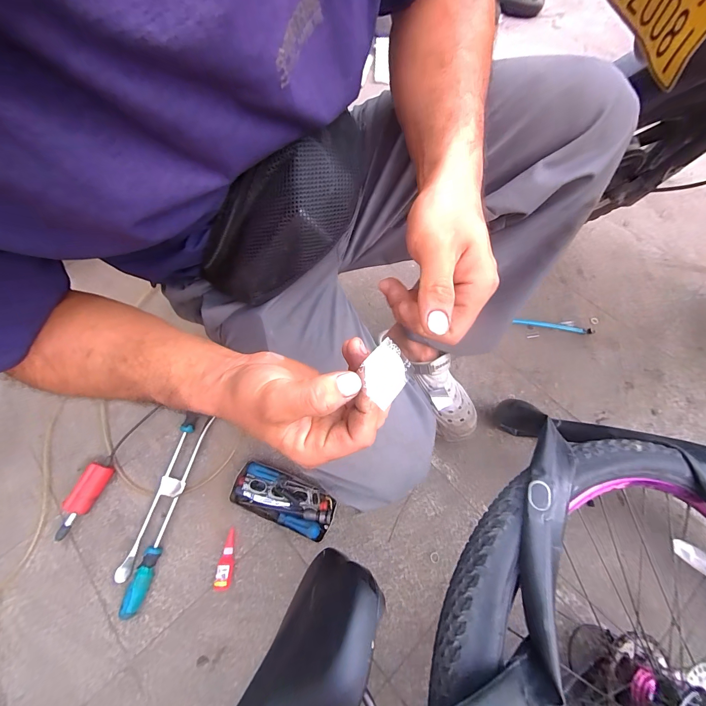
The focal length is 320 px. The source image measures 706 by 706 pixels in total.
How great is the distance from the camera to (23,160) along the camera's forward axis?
16.3 cm

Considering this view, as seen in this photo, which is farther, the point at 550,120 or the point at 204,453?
the point at 204,453

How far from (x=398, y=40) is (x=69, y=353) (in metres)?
0.425

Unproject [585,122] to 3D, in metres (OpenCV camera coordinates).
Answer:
(0.221, -0.219, 0.305)

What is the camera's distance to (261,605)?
55.9cm

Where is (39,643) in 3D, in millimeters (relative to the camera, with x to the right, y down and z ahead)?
(-515, 477, 528)

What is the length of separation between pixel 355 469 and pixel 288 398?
22.4 centimetres

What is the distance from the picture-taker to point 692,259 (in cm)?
91.4

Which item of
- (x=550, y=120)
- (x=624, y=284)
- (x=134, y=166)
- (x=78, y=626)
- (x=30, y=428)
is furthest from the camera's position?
(x=624, y=284)

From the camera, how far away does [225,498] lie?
2.060 feet

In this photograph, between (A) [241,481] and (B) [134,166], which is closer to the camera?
(B) [134,166]

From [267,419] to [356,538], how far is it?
50.1 centimetres

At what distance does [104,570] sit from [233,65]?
0.777 metres

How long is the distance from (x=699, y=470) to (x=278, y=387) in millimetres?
630

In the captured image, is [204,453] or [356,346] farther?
[204,453]

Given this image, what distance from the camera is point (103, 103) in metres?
0.169

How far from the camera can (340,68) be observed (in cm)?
26.0

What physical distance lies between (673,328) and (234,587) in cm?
115.1

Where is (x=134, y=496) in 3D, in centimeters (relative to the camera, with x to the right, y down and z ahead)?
(-42.7, 28.0, 62.8)

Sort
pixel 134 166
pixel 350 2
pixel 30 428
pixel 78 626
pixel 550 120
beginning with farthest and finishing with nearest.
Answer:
pixel 30 428 > pixel 78 626 > pixel 550 120 > pixel 350 2 > pixel 134 166

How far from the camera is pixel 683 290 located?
870 mm

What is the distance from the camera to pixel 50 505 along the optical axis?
0.619 metres

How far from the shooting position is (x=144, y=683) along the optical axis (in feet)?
1.671
